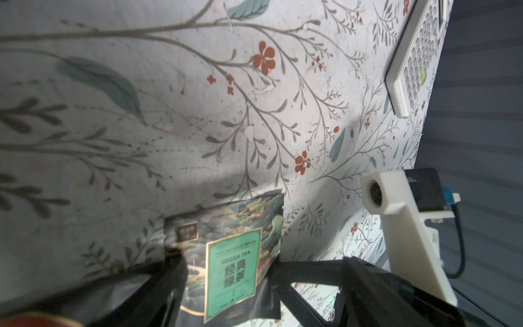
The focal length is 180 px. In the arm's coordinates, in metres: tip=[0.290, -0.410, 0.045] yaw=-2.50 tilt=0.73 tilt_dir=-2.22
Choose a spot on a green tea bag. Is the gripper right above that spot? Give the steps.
Green tea bag: at (232, 271)
Going straight down, the gripper lands at: (233, 239)
Gap right in the image ≈ -0.002 m
Gap up in the image ≈ -0.022 m
Image right, in the arm's axes = (cos(yaw), sin(yaw)) = (cos(-2.50), sin(-2.50)) = (-0.801, -0.598)
Image up, in the arm's axes = (-sin(yaw), cos(yaw)) = (0.598, -0.801)
Move = gap right × image right + gap up × image up = -0.002 × (-0.801, -0.598) + (-0.022) × (0.598, -0.801) = (-0.012, 0.019) m
Goal = tip + move = (0.290, -0.410) + (-0.012, 0.019) = (0.278, -0.391) m
Length of the move = √((-0.012)² + 0.019²) = 0.022 m
Lined up (within 0.02 m)? 0.022 ≥ 0.02, so no
